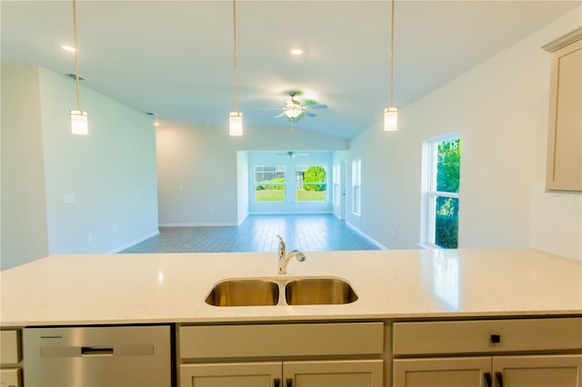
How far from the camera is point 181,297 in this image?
1236 mm

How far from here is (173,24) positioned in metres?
2.37

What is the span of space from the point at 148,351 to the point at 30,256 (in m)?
3.72

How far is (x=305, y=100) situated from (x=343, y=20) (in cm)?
232

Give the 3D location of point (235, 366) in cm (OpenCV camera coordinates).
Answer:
(-22, 69, 110)

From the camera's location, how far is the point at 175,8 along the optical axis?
2129 millimetres

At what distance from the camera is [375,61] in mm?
2855

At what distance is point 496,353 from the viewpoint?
1.14 metres

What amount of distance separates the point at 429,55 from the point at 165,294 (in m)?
2.89

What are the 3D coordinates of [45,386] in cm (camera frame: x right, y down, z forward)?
(-96, 76, 108)

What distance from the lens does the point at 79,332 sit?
1.06 meters

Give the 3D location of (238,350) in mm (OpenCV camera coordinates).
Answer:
(-207, 621, 1093)

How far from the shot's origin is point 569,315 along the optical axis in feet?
3.68

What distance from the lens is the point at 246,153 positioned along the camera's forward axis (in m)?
10.1

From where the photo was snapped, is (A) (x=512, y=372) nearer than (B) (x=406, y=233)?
Yes

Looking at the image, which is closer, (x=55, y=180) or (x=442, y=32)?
(x=442, y=32)

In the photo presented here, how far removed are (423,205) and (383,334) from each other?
3.12 meters

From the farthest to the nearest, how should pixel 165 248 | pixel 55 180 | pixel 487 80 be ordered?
pixel 165 248 → pixel 55 180 → pixel 487 80

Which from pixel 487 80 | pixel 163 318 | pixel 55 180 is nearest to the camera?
pixel 163 318

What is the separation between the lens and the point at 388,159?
16.4ft

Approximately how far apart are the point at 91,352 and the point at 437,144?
13.0 ft

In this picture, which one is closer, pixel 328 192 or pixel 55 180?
pixel 55 180

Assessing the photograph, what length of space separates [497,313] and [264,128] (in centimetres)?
729
